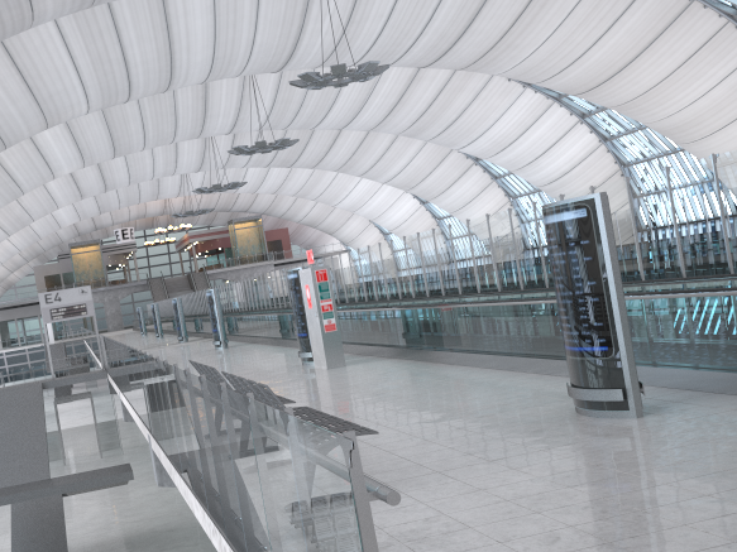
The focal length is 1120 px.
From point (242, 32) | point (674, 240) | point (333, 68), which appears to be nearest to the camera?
point (674, 240)

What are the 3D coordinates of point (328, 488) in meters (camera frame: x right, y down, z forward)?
(-0.13, 0.70, 3.68)

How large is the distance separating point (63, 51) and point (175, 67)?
581 cm

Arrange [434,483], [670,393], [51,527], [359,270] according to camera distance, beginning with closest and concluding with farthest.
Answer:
[434,483] → [670,393] → [359,270] → [51,527]

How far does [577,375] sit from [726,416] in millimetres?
1473

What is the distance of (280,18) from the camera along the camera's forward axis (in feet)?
156

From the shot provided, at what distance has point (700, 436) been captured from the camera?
8.06 m

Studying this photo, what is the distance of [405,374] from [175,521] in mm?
19971

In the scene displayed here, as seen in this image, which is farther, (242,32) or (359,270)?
(242,32)

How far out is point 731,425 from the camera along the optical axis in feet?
27.3

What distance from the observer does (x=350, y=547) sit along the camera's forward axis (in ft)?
11.4

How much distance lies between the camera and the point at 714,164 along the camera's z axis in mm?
12253

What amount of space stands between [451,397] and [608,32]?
42062mm

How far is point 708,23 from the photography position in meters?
51.1

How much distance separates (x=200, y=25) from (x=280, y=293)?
46.4ft

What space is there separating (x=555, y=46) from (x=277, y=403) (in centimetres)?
4743

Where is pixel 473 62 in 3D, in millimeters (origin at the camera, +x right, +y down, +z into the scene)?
(5104, -10420, 54977)

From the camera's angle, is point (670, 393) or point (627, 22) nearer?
point (670, 393)

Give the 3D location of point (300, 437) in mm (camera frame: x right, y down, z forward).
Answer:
(-246, 582, 4021)

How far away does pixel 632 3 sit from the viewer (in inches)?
1971

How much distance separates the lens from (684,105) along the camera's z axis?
55.5m

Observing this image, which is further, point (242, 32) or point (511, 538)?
point (242, 32)

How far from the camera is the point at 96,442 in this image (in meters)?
59.7
